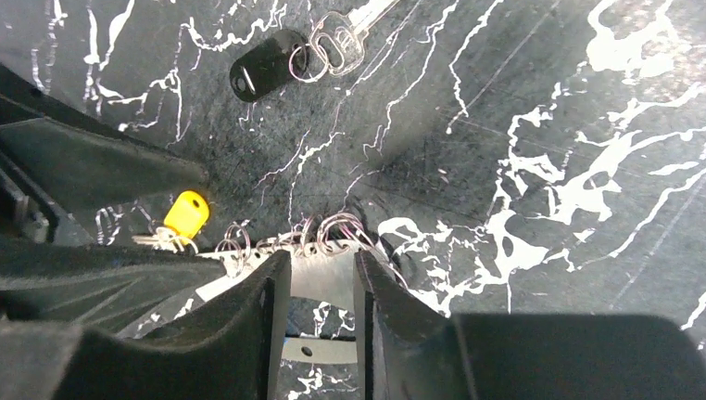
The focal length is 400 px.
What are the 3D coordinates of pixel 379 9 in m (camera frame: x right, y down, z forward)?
(0.010, -0.076, 0.163)

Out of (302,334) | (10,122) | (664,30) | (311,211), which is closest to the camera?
(664,30)

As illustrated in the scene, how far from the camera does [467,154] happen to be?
6.65 inches

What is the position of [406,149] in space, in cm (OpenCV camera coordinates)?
(2.3, -2.2, 17.9)

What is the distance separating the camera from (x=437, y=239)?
0.615ft

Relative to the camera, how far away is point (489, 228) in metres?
0.175

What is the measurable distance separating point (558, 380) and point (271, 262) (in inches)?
4.24

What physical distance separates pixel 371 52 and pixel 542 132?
7.6cm

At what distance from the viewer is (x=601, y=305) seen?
167 mm

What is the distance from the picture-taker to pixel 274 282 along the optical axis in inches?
4.35

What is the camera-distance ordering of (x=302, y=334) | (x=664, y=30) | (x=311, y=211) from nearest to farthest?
(x=664, y=30)
(x=311, y=211)
(x=302, y=334)

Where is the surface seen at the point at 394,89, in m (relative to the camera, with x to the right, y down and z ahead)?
(0.017, -0.047, 0.172)

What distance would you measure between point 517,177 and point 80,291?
0.178 m

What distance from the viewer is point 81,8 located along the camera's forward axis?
23.1 centimetres

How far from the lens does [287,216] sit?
220 millimetres

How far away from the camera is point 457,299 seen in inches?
7.63

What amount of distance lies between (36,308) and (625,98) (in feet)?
0.744

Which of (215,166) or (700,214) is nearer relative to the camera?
(700,214)

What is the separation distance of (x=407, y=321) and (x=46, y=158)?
7.03 inches

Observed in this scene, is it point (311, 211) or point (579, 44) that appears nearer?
point (579, 44)

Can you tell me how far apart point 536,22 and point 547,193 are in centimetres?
6.3

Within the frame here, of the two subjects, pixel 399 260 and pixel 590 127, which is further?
pixel 399 260

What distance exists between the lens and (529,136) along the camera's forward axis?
0.515 ft
